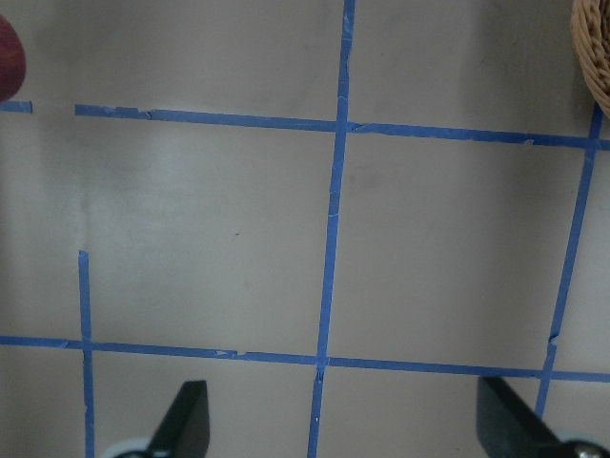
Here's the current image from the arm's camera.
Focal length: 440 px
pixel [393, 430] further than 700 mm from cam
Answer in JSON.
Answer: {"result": false}
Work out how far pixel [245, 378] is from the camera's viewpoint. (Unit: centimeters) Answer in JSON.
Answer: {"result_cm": 46.9}
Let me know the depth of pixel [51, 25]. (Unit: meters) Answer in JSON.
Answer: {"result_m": 0.398}
